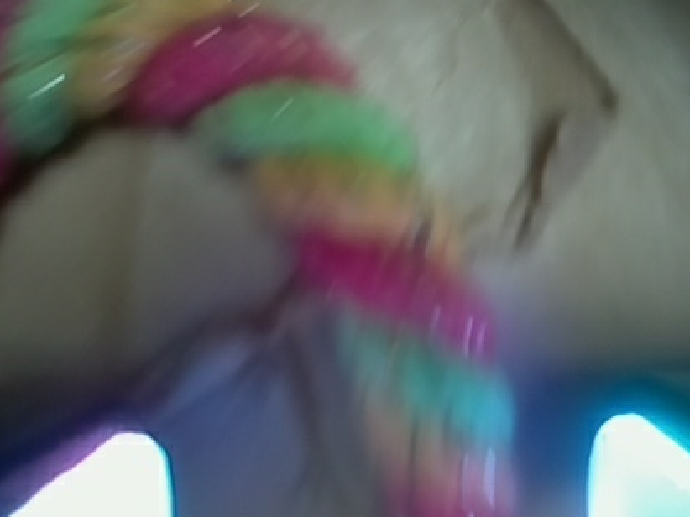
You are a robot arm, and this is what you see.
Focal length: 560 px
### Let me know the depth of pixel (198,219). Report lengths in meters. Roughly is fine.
0.07 meters

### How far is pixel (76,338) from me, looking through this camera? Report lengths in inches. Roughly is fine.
3 inches

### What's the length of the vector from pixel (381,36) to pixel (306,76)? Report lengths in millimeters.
12 millimeters

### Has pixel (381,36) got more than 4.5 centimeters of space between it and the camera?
yes

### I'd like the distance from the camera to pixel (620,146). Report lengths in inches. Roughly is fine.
3 inches

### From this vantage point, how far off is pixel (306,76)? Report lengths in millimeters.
70 millimeters

